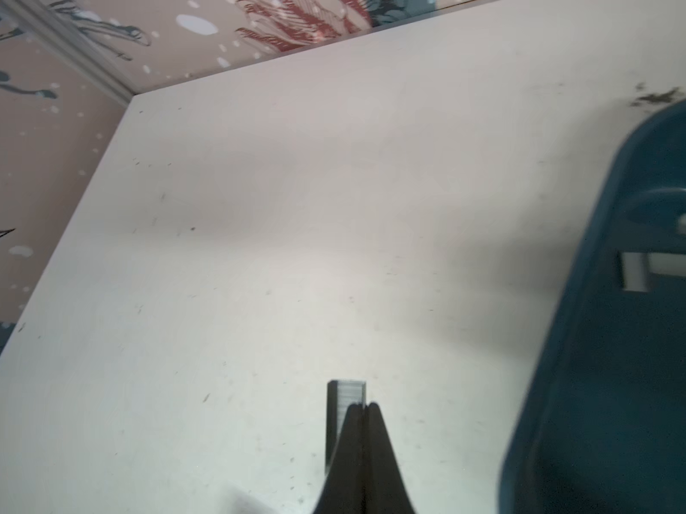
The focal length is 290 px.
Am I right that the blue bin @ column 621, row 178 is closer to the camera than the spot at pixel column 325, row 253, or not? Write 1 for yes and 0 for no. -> 1
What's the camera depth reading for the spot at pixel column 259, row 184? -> Roughly 35.0 cm.
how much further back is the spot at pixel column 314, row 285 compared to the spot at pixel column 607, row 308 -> Roughly 10.4 cm.
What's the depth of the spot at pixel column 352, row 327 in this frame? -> Roughly 24.1 cm.
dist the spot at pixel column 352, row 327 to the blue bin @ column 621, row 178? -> Roughly 19.2 cm.
